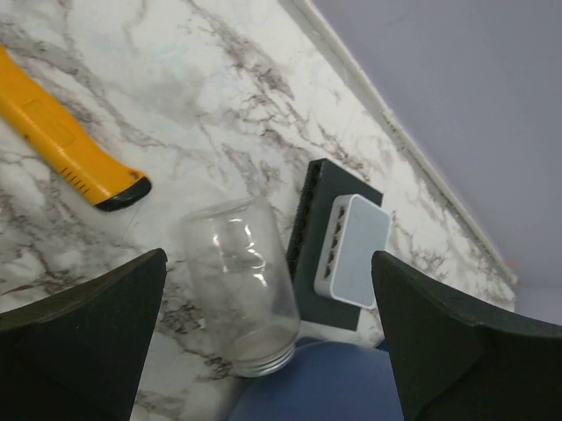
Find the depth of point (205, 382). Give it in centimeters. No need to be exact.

I'd say 29 centimeters.

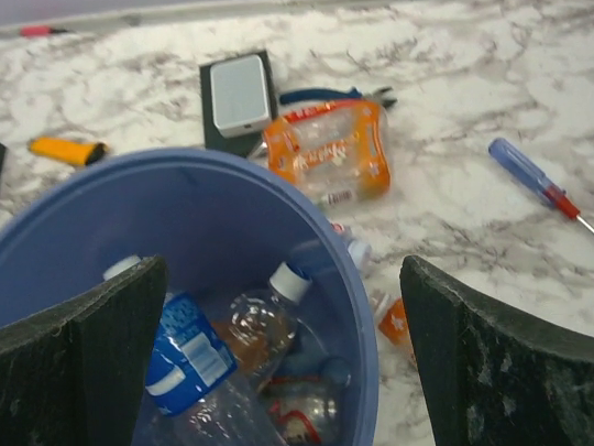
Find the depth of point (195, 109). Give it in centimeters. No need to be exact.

I'd say 61 centimeters.

